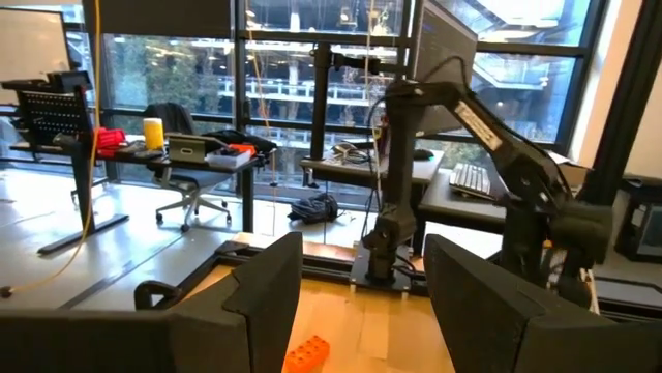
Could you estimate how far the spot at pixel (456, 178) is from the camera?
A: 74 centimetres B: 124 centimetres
B: 124 centimetres
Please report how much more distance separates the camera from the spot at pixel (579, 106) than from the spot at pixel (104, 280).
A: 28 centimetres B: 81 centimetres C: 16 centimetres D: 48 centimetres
B: 81 centimetres
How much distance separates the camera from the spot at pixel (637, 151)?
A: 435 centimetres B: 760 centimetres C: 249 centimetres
C: 249 centimetres
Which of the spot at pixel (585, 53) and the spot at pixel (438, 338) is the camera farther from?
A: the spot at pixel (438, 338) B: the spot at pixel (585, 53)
B: the spot at pixel (585, 53)
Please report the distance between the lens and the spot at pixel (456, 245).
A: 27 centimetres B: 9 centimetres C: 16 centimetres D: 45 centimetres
B: 9 centimetres
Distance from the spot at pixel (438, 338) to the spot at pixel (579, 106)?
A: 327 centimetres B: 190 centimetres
A: 327 centimetres
